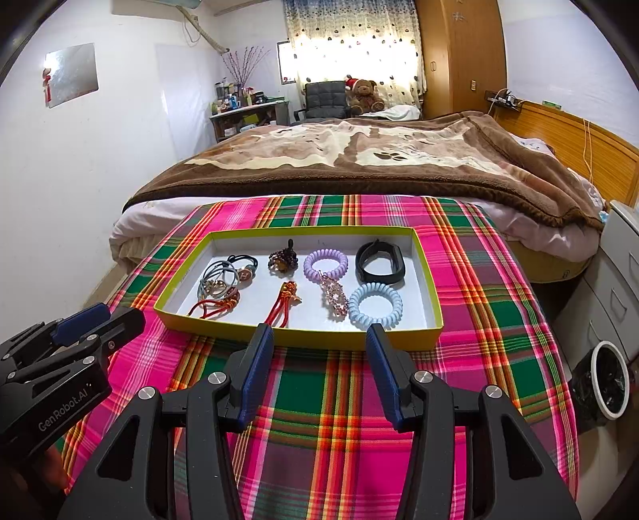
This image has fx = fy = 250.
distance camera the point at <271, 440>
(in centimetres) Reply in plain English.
The depth is 14.8 centimetres.

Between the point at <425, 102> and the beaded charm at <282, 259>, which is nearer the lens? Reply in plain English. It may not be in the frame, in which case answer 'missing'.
Going with the beaded charm at <282, 259>.

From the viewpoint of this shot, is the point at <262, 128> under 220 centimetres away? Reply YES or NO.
YES

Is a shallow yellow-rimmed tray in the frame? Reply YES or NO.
YES

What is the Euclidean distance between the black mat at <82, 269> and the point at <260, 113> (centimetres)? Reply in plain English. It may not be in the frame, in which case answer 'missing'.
missing

